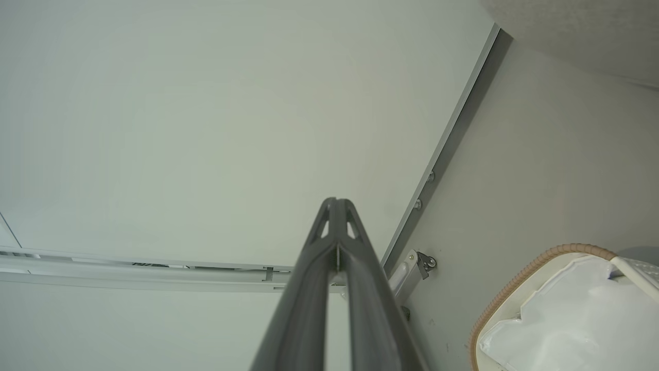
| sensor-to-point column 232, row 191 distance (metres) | 0.68 |
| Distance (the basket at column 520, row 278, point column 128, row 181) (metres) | 0.82 |
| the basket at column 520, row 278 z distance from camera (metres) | 0.34 |
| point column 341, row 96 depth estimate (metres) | 0.58 |
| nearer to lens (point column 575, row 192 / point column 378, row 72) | point column 575, row 192 |
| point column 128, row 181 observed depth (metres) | 0.61 |
